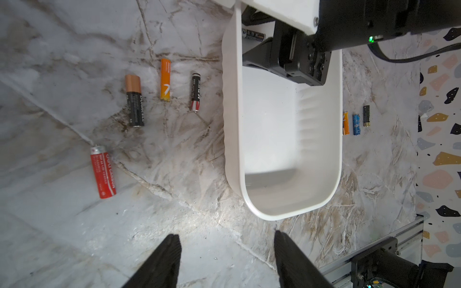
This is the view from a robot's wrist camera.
Prompt: For pointing straight at the red battery located at <100, 156>, is the needed shift up or down in the camera frame? Reply in plain English.
Response: Up.

Prompt: Can you tell me the distance from the gripper's fingers to the dark blue battery located at <356, 118> in cm? Reply in plain English.
Response: 38.5 cm away.

Prompt: Distance of the orange battery located at <165, 62> from the gripper fingertips in cm? Reply in plain English.
Response: Estimated at 17.7 cm.

Prompt: The red battery located at <100, 156>: still ahead of the fingertips after they advance 3.2 cm in the direction they face?
Response: Yes.

